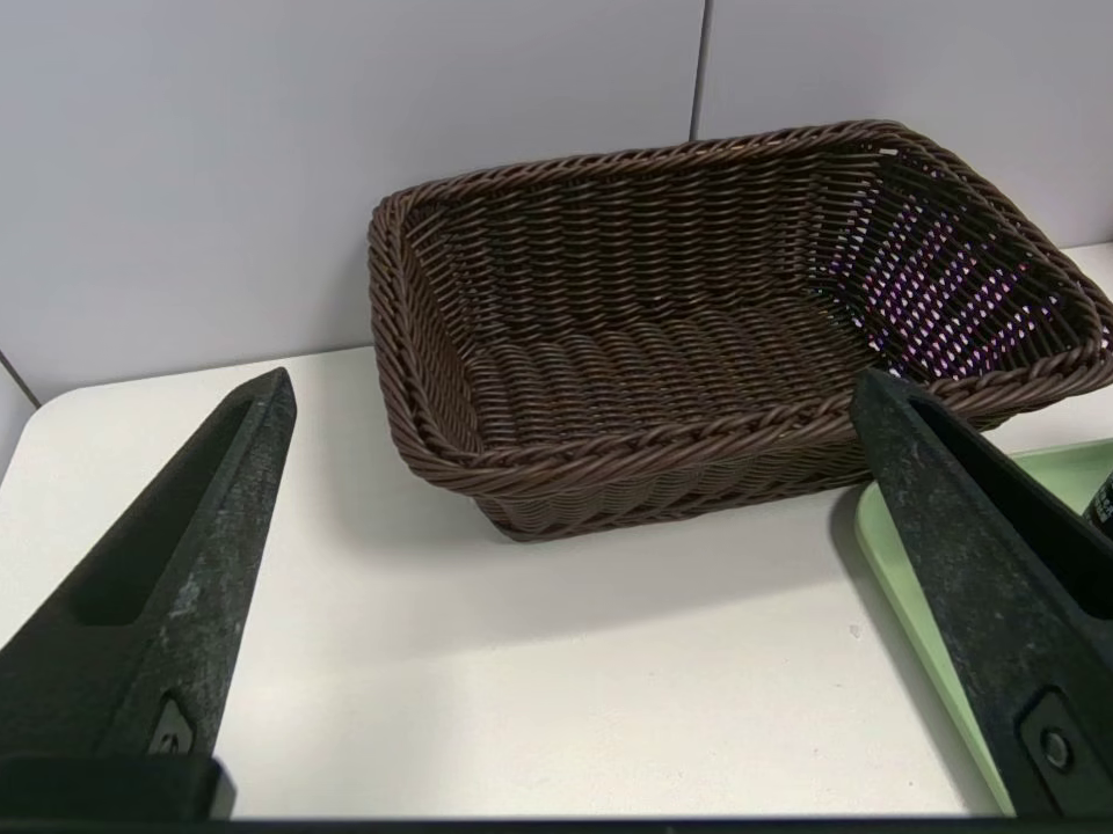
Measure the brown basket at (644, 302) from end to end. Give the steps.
Physical size ≈ 29.7 cm
Opposite edges: (379, 375), (1076, 269)
Size in pixels = sqrt((1076 - 379)^2 + (375 - 269)^2) = 705 px
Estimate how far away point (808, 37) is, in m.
0.368
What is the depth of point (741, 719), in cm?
29.7
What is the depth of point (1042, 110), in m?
0.416
